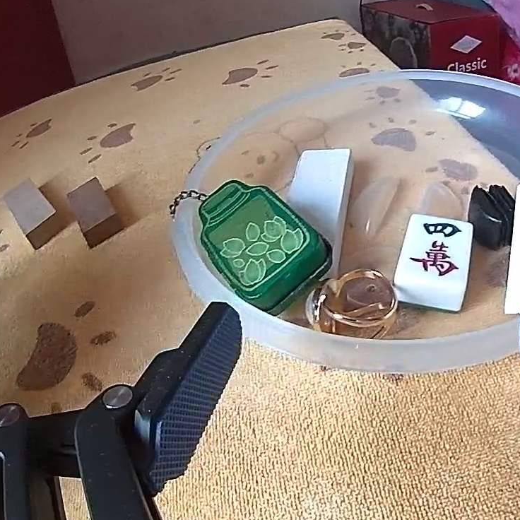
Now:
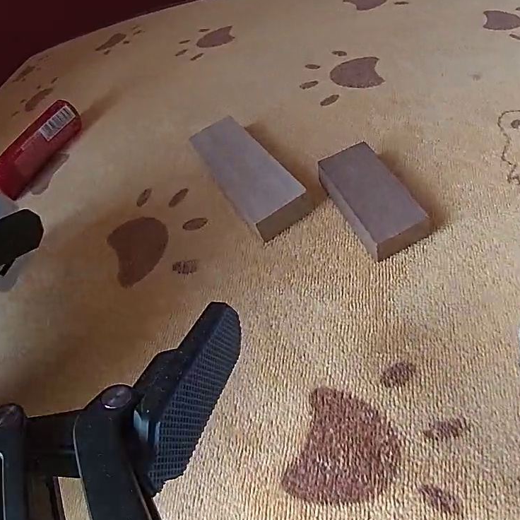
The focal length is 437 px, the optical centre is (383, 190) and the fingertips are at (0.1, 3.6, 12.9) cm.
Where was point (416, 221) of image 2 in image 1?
[107, 216]
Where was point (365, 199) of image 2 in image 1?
[82, 210]
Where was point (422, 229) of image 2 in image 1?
[114, 223]
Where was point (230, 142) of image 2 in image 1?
[24, 194]
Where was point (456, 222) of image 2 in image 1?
[143, 218]
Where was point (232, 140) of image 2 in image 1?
[25, 193]
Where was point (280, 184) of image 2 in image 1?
[42, 212]
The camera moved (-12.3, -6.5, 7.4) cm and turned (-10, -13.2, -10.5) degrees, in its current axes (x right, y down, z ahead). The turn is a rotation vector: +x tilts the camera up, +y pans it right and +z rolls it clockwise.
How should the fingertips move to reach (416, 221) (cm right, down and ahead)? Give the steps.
Same point in image 1: (107, 216)
Lens distortion: too large to triangulate
Estimated depth ≈ 18.4 cm
Right of the camera = (x − centre x) × depth / focal length = (416 − 383) × 18.4 / 437 = 1.4 cm
Down from the camera = (y − centre y) × depth / focal length = (221 − 190) × 18.4 / 437 = 1.3 cm
Offset = (right, down, depth) − fingertips = (1.4, 1.3, 18.4) − (0.1, 3.6, 12.9) = (1.3, -2.3, 5.5) cm
Is that point where the fingertips would close? no
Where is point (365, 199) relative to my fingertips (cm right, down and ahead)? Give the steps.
Same point in image 1: (82, 210)
Lens distortion: too large to triangulate
Estimated depth ≈ 19.5 cm
Right of the camera = (x − centre x) × depth / focal length = (365 − 383) × 19.5 / 437 = -0.8 cm
Down from the camera = (y − centre y) × depth / focal length = (199 − 190) × 19.5 / 437 = 0.4 cm
Offset = (right, down, depth) − fingertips = (-0.8, 0.4, 19.5) − (0.1, 3.6, 12.9) = (-0.9, -3.2, 6.6) cm
Is that point where the fingertips would close? no
